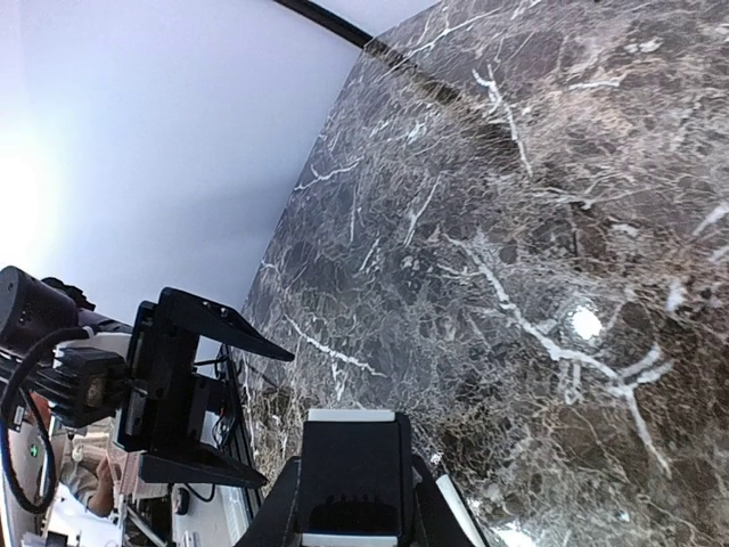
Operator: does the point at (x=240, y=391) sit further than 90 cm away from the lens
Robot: No.
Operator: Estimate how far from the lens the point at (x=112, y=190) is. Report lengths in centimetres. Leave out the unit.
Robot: 67.8
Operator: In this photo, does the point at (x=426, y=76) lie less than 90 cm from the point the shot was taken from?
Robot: Yes.
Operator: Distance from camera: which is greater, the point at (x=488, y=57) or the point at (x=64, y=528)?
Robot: point at (x=64, y=528)
